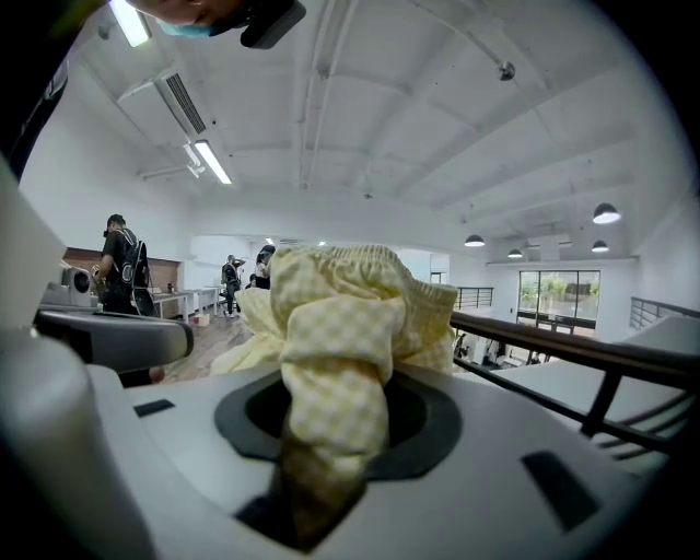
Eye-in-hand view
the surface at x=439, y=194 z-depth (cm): 363.0
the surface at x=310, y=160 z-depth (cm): 264.4
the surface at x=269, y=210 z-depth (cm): 342.8
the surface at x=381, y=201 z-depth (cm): 403.6
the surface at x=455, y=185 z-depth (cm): 314.6
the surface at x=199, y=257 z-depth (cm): 343.7
